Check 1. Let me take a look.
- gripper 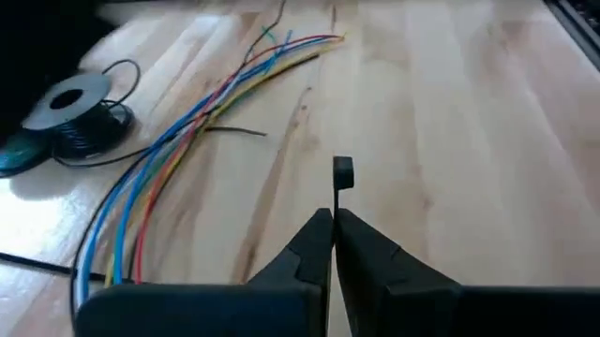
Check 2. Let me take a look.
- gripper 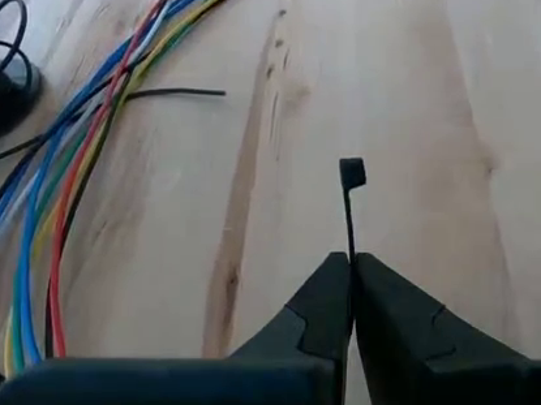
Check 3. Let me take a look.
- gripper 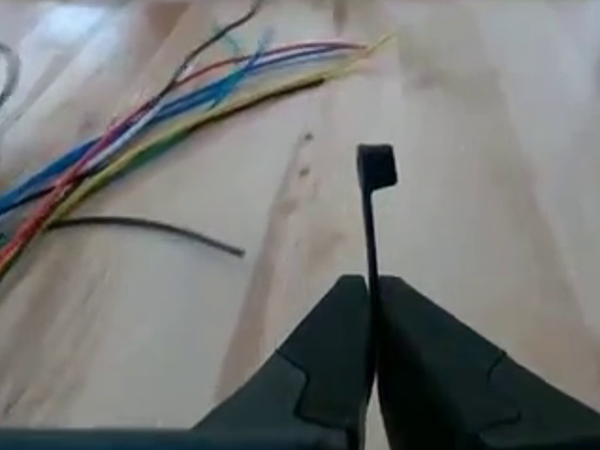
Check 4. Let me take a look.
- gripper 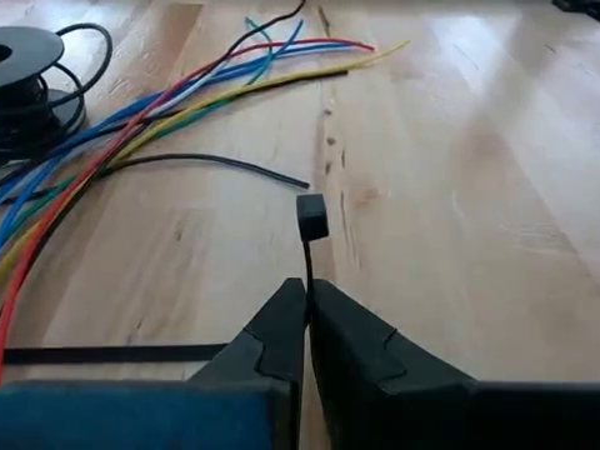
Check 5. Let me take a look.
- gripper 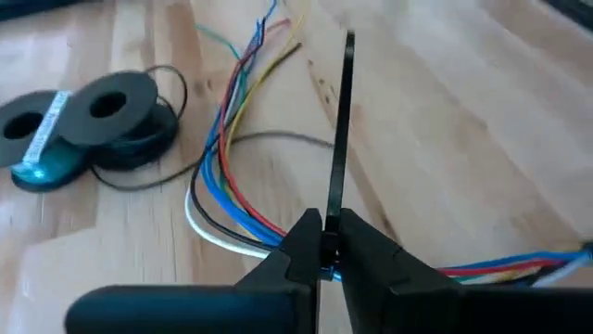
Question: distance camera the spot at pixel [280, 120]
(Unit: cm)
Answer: 22.9 cm from the camera.

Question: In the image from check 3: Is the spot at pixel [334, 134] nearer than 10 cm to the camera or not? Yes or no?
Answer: no

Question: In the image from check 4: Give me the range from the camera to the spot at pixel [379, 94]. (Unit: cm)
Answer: It's about 23.6 cm away.

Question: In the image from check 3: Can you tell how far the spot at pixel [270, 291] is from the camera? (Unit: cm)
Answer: 18.7 cm, roughly.

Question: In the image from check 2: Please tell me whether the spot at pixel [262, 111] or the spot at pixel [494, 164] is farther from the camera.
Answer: I'd go with the spot at pixel [262, 111].

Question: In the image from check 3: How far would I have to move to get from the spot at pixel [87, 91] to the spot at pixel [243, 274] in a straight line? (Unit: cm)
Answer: It's about 15.9 cm.

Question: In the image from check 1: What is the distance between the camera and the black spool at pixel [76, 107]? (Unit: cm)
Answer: I'd estimate 22.1 cm.

